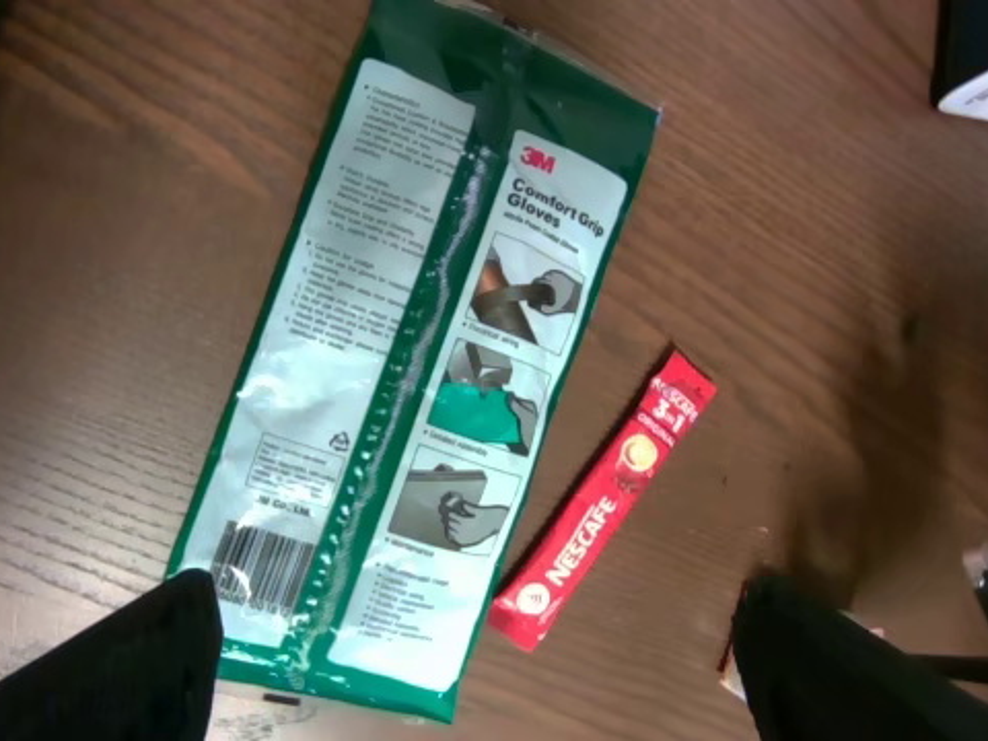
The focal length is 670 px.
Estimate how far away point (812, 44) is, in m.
0.343
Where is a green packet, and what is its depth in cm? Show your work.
Location: (478, 165)
Edge pixels: (265, 312), (553, 413)
Apparent size = √((553 − 265)² + (413 − 312)²) = 305 px
Real size ≈ 13.1 cm
Depth = focal length × real size ÷ apparent size = 670 × 13.1 ÷ 305 = 28.8 cm
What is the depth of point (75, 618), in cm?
26.4
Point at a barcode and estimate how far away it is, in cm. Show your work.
Location: (258, 565)
Edge pixels: (215, 556), (300, 582)
Apparent size = √((300 − 215)² + (582 − 556)²) = 89 px
Real size ≈ 3.5 cm
Depth = focal length × real size ÷ apparent size = 670 × 3.5 ÷ 89 = 26.3 cm
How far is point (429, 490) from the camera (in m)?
0.281
